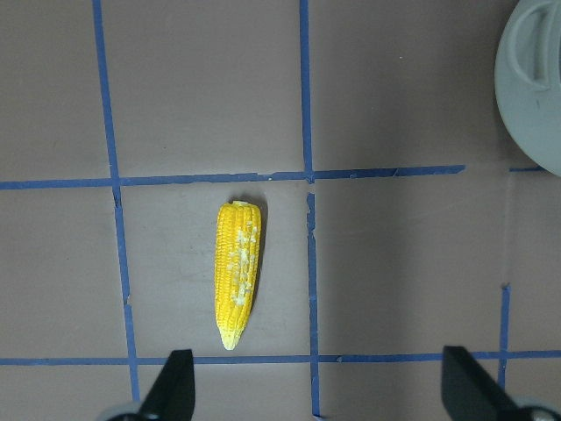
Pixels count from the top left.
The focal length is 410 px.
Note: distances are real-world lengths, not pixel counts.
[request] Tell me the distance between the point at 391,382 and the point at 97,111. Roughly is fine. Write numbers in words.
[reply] fifty centimetres
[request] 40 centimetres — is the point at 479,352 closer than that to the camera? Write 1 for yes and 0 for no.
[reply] 0
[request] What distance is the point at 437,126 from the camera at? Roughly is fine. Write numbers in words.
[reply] forty-seven centimetres
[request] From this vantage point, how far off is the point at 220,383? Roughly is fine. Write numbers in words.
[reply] fifty-four centimetres
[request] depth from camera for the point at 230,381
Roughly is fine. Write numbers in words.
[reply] fifty-three centimetres
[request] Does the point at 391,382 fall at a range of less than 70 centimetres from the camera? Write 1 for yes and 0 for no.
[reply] 1
